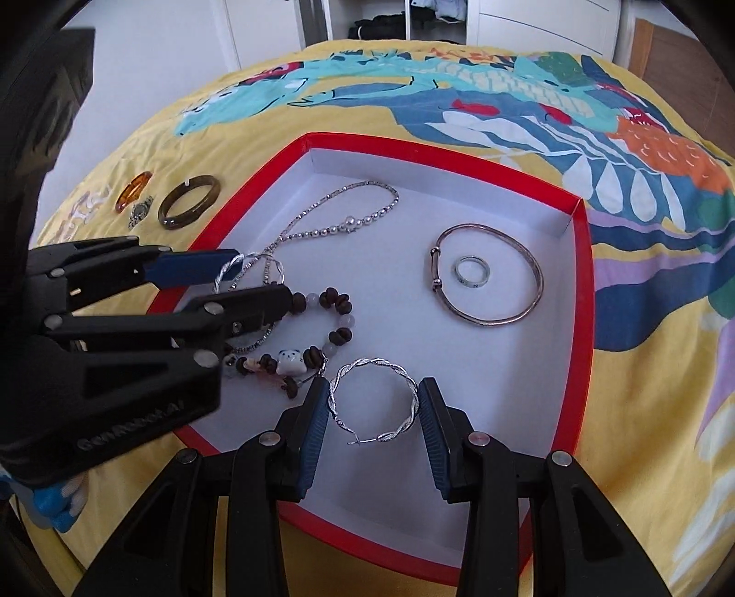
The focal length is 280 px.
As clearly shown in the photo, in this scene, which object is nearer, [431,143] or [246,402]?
[246,402]

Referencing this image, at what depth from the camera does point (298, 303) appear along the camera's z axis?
14.4 centimetres

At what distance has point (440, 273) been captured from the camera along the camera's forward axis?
15.4cm

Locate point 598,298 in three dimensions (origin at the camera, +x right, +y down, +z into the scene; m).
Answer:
(0.139, -0.009, 0.135)

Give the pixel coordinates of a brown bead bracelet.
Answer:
(337, 317)

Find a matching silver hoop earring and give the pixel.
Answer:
(409, 415)

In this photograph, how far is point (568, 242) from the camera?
0.14 meters

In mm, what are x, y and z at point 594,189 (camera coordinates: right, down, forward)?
(206, -116, 185)

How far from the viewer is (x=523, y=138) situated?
0.724ft

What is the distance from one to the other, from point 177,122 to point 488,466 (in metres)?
0.75

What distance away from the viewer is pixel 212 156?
0.26 m

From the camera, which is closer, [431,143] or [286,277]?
[286,277]

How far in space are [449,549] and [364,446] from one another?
0.208 ft

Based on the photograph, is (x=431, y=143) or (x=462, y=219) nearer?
(x=462, y=219)

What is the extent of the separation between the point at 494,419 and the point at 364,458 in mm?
61

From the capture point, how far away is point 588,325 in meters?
0.10

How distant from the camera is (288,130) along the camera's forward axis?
26.2 cm

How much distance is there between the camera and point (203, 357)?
6.6 cm

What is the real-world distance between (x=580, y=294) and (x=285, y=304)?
0.470 ft
